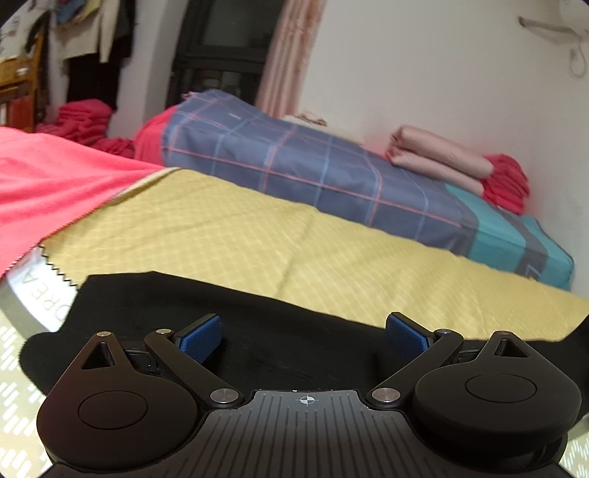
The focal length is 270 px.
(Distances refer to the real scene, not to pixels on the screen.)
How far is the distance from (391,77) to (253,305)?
4.542ft

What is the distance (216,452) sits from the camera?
40 millimetres

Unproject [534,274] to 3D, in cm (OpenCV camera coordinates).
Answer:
(90.7, 10.1, 79.8)

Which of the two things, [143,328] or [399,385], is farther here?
[143,328]

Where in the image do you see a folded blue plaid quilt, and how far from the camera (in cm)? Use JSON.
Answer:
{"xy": [313, 169], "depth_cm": 77.2}

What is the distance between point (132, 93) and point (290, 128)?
1.191 m

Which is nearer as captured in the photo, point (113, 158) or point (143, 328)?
point (143, 328)

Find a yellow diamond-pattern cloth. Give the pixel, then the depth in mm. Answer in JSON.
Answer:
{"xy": [257, 242], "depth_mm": 280}

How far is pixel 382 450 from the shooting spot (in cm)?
4.3

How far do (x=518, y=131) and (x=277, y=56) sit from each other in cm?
140.1

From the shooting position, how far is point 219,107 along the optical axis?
0.887 m

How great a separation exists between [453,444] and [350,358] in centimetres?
15.4

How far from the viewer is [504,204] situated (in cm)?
111.6

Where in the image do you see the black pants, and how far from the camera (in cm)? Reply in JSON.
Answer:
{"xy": [279, 331], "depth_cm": 19.5}

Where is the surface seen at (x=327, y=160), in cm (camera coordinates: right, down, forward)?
(6.8, -26.8, 80.2)

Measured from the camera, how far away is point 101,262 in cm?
20.2

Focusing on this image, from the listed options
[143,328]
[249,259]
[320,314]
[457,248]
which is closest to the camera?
[143,328]

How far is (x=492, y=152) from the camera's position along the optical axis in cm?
120.1

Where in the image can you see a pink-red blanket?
[48,172]

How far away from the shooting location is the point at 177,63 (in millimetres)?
1385

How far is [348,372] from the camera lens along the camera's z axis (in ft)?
0.589
